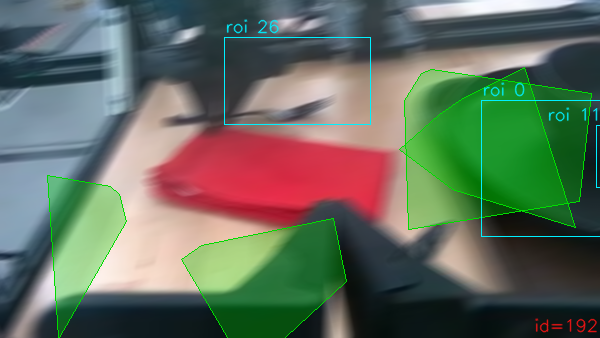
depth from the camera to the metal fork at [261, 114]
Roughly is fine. Approximately 18in
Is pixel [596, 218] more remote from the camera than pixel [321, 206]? Yes
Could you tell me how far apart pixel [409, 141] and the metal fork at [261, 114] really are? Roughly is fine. Approximately 7in
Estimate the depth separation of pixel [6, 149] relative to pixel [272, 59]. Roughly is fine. Approximately 67in
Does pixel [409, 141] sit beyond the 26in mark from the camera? No
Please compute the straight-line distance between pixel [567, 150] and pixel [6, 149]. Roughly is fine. Approximately 102in
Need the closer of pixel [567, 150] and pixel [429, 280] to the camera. Pixel [429, 280]
